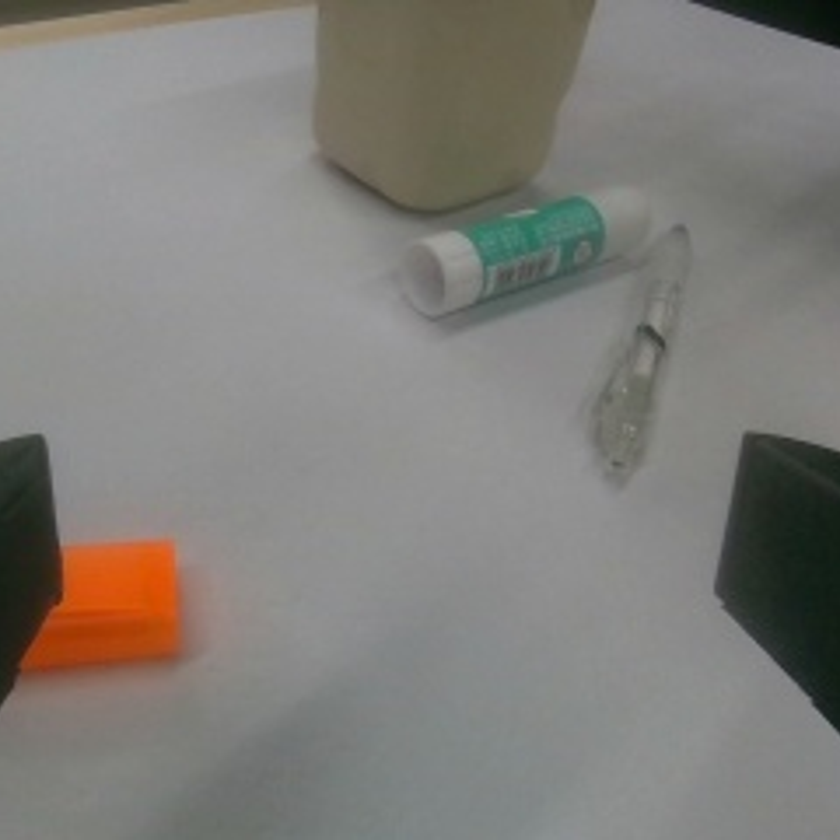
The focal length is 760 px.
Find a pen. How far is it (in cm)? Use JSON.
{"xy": [628, 400], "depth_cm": 22.0}
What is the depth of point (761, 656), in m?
0.17
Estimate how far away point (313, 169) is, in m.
0.32
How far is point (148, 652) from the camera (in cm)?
15.7
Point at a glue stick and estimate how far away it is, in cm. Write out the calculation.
Pixel: (533, 246)
Endpoints: (515, 213), (536, 280)
Size in pixels = sqrt((536 - 515)^2 + (280 - 213)^2) = 70 px
True size ≈ 2.3 cm
Distance from the camera = focal length * true size / size in pixels = 760 * 2.3 / 70 = 25.0 cm
